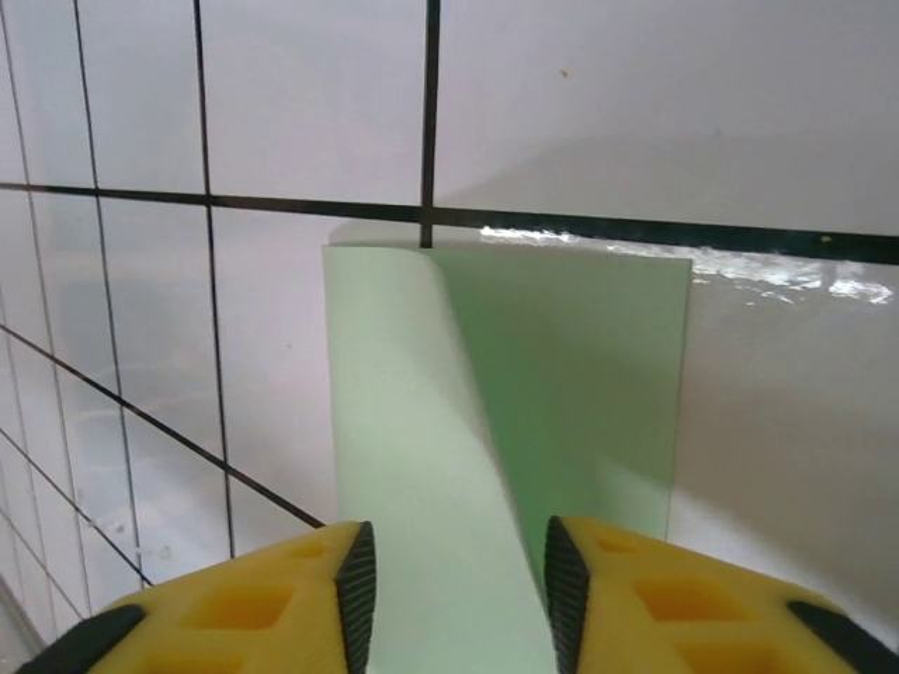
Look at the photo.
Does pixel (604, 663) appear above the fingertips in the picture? no
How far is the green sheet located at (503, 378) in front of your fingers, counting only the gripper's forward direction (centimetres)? 3.8 centimetres
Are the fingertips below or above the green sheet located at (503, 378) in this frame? below
